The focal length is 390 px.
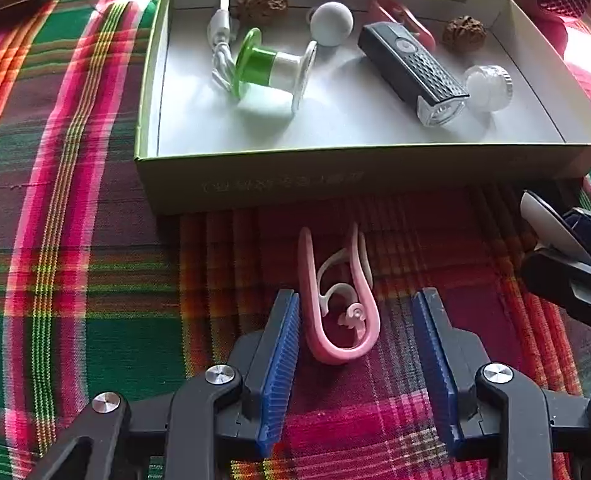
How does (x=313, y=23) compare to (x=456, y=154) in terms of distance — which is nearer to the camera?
(x=456, y=154)

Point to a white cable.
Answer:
(220, 45)

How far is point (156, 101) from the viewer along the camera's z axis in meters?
0.155

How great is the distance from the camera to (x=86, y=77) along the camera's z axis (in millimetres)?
174

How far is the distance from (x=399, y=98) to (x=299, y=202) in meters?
0.088

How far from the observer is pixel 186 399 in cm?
7.6

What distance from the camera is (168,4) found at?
17.7 cm

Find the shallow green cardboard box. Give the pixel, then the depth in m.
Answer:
[356,176], 0.142 m

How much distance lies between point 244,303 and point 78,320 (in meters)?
0.064

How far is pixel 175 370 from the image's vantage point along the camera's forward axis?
0.123 metres

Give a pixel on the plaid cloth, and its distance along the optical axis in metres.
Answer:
(41, 214), 0.139 metres

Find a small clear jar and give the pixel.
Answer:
(487, 87)

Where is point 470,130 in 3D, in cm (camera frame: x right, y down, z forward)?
(9.4, -5.9, 18.9)

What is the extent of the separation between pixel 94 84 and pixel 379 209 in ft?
0.519

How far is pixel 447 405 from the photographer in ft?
0.238

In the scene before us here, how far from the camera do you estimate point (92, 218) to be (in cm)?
14.2

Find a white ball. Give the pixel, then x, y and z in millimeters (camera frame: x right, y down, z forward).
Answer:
(330, 23), at (16, -116, 186)

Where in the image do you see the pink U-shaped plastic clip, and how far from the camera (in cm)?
[336, 307], 13.9 cm

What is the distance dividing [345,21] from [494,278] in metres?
0.154

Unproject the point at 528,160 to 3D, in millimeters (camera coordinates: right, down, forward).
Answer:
(107, -36, 153)

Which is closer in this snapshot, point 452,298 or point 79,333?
point 79,333

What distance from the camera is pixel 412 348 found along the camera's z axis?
136 millimetres

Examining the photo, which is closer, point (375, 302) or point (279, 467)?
point (279, 467)
